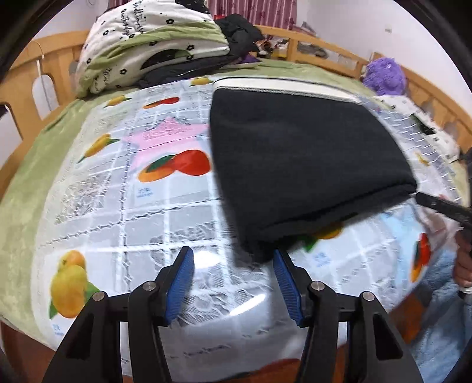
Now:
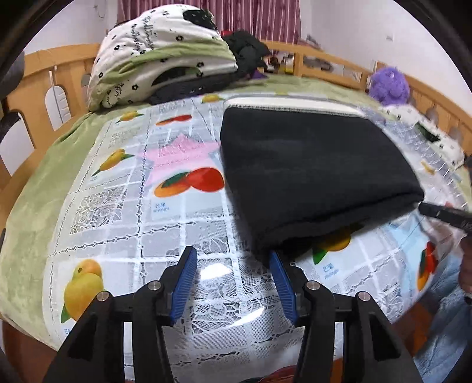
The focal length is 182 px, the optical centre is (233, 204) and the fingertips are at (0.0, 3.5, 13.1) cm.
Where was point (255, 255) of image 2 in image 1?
[244, 244]
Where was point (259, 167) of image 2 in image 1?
[248, 153]
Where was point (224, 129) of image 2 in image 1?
[213, 112]
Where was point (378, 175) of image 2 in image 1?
[373, 162]
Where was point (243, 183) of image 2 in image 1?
[232, 172]
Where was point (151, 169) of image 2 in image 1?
[136, 153]
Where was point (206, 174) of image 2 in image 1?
[193, 157]
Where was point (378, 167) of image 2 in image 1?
[372, 154]
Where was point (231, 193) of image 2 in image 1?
[218, 176]
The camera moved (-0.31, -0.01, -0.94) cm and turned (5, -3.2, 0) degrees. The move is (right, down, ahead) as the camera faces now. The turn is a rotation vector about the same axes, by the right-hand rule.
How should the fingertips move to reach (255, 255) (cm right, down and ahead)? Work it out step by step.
In image 1: (244, 244)
Lens distortion: small
Corrected for the turn = (244, 244) rotated by (-5, 3.2, 0) degrees = (255, 261)
Disparity in y = 261 - 255 = 6 px, too small to triangulate
Depth by eye ≈ 12.7 cm
Right of the camera = (x - centre x) × depth / focal length = (255 - 233) × 12.7 / 182 = 1.5 cm
Down from the camera = (y - centre y) × depth / focal length = (255 - 204) × 12.7 / 182 = 3.6 cm
From the fingertips = (right, down, depth) - fingertips = (1.5, 3.6, 12.7) - (0.0, 3.5, 13.1) = (1.5, 0.1, -0.4) cm
Is that point where the fingertips would close? yes
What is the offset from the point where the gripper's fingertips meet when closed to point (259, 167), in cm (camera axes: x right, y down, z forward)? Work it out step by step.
In image 1: (248, 153)
Lens distortion: small
Corrected for the turn = (248, 153) rotated by (-5, 3.2, 0) degrees = (258, 170)
Disparity in y = 170 - 167 = 3 px, too small to triangulate
Depth by eye ≈ 17.6 cm
Right of the camera = (x - centre x) × depth / focal length = (259 - 233) × 17.6 / 182 = 2.5 cm
Down from the camera = (y - centre y) × depth / focal length = (167 - 204) × 17.6 / 182 = -3.6 cm
From the fingertips = (right, down, depth) - fingertips = (2.5, -3.6, 17.6) - (0.0, 3.5, 13.1) = (2.5, -7.1, 4.5) cm
Is that point where the fingertips would close? no
